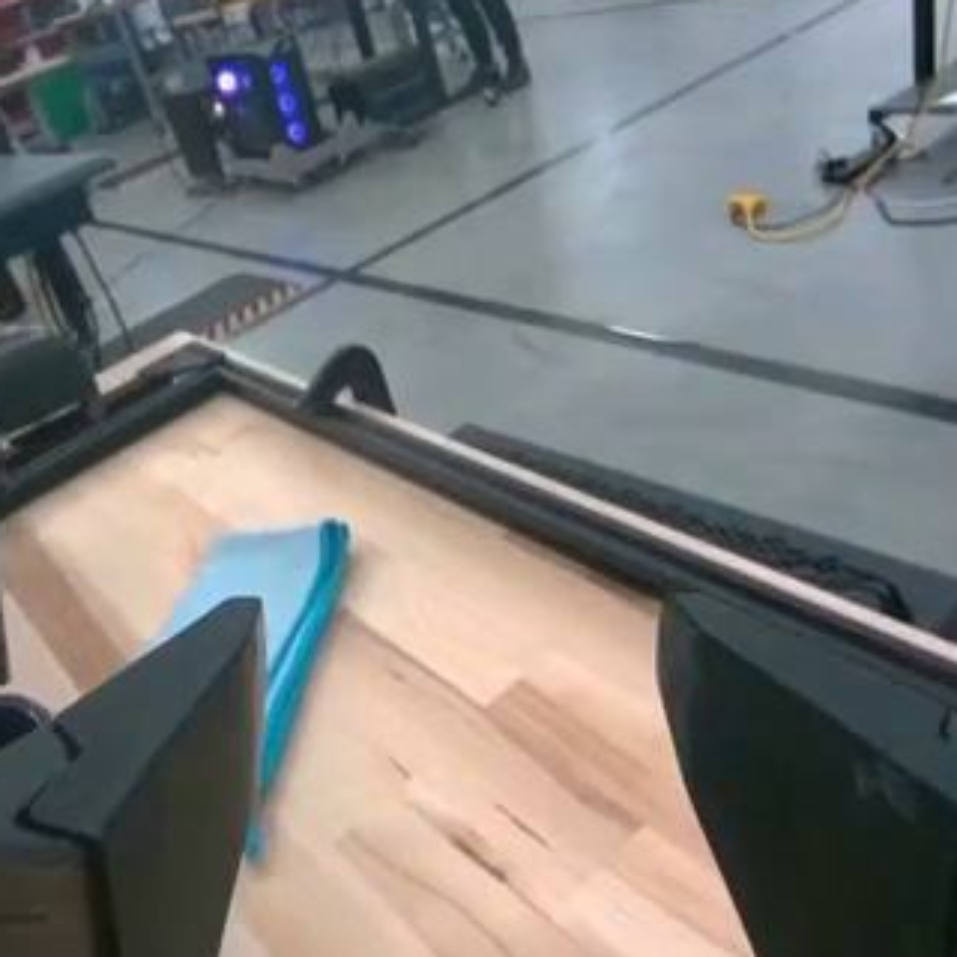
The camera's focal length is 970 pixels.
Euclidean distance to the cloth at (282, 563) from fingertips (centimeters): 43.9
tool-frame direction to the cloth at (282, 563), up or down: down
